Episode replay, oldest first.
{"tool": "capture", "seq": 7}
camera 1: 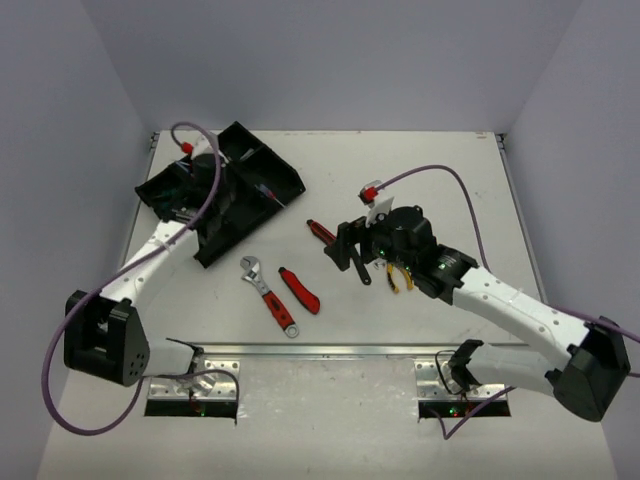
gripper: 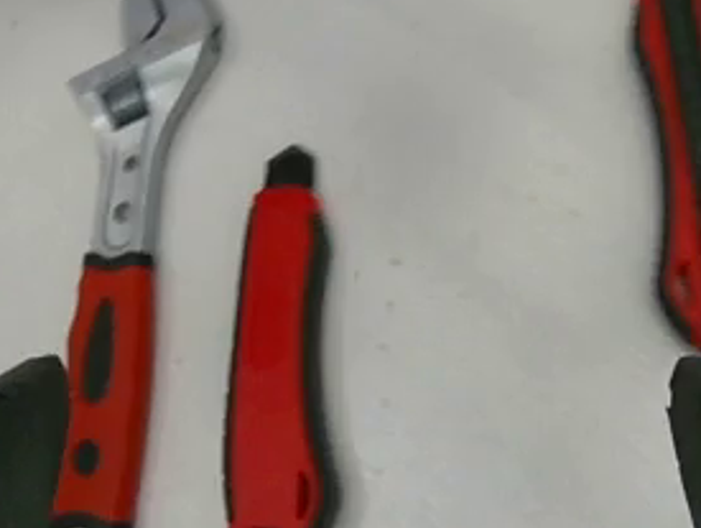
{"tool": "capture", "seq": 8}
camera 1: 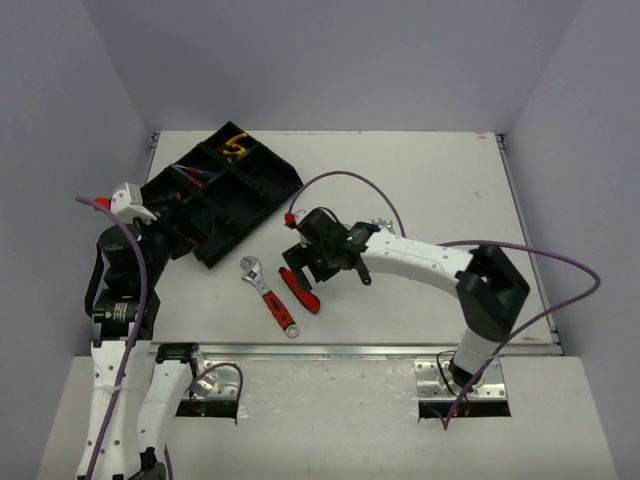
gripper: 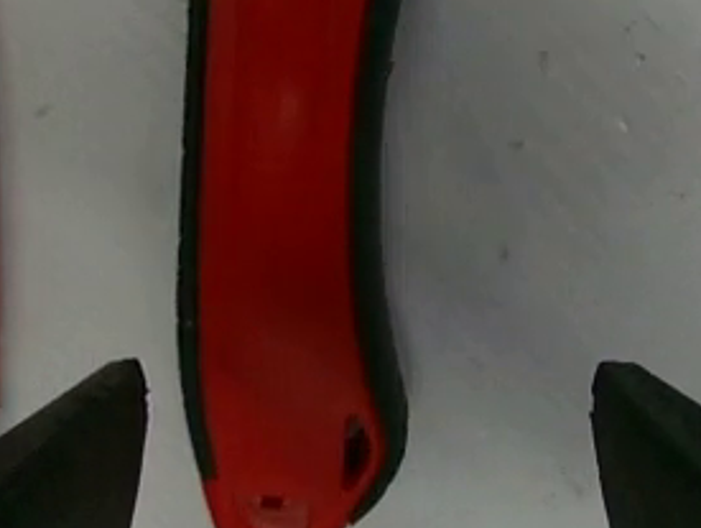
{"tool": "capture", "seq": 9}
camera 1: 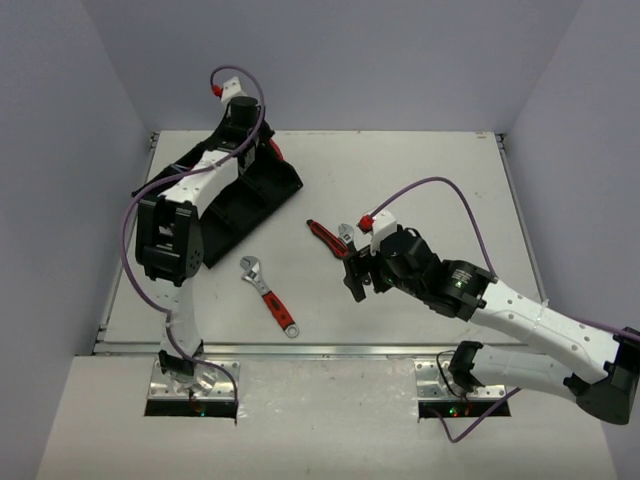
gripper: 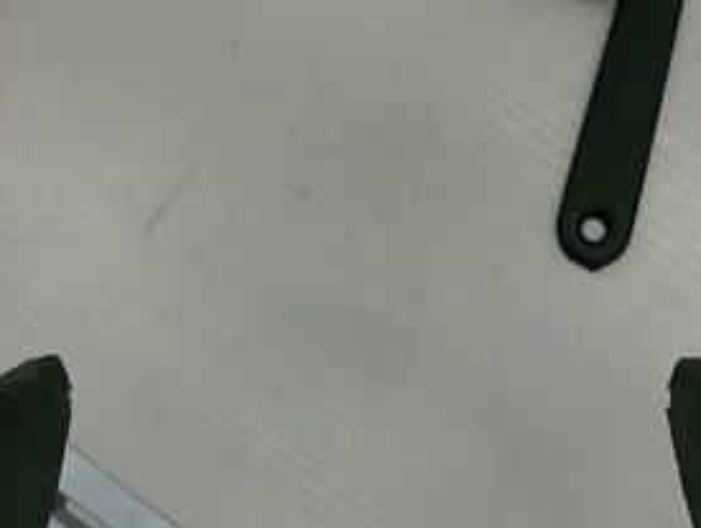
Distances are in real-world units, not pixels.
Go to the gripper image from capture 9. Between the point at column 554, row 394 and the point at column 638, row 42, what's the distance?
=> Approx. 118 millimetres.
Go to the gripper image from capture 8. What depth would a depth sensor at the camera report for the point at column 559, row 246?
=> Approx. 177 millimetres.
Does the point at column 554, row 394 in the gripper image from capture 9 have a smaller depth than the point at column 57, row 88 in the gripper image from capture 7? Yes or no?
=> Yes.
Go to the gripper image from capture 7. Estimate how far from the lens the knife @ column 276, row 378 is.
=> Approx. 354 millimetres.
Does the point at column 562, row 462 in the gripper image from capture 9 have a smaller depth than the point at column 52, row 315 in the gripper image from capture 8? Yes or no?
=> No.
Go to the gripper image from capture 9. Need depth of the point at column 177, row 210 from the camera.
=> Approx. 342 millimetres.
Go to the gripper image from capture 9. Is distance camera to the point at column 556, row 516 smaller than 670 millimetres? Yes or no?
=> Yes.
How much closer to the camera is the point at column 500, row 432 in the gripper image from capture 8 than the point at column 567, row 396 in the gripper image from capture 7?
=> 144 millimetres.
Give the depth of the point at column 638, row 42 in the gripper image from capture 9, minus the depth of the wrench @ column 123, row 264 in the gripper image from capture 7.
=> -70 millimetres.
